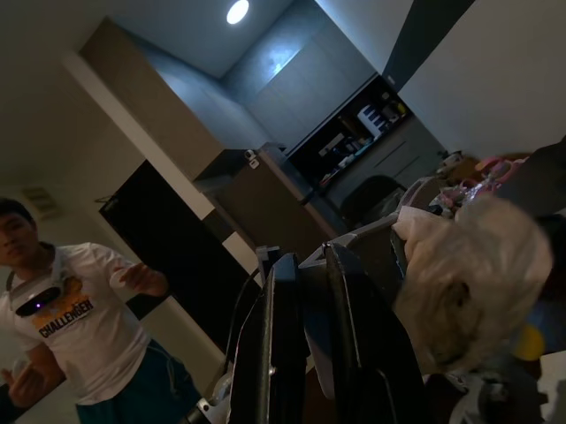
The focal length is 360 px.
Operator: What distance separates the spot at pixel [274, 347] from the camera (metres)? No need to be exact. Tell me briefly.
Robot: In this image, the depth of the spot at pixel [274, 347] is roughly 0.07 metres.
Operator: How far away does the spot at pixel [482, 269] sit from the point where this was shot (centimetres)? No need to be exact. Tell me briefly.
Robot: Along the camera's viewing axis, the spot at pixel [482, 269] is 11 centimetres out.
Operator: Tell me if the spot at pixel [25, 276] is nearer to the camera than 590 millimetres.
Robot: no
